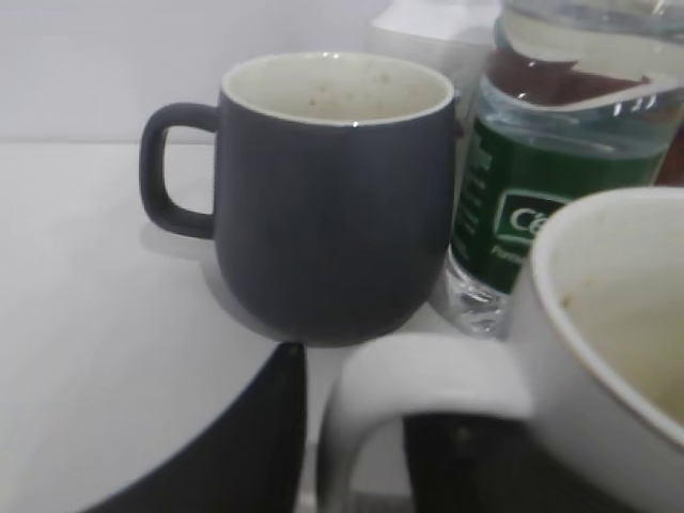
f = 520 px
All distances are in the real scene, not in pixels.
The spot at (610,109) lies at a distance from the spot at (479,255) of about 6.1 centimetres.
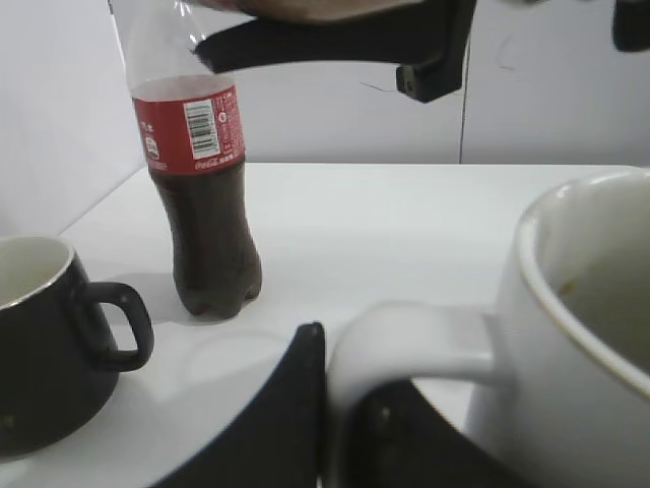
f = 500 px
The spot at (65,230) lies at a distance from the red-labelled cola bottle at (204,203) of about 24.7 centimetres.
